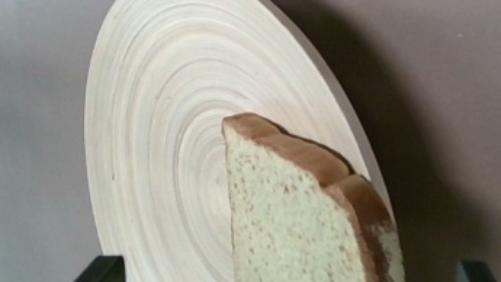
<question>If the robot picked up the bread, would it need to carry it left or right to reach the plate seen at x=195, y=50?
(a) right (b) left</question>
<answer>(b) left</answer>
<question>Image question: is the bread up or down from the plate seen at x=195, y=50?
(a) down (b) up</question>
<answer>(a) down</answer>
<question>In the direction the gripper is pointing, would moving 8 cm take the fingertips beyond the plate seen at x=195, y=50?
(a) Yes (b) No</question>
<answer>(b) No</answer>
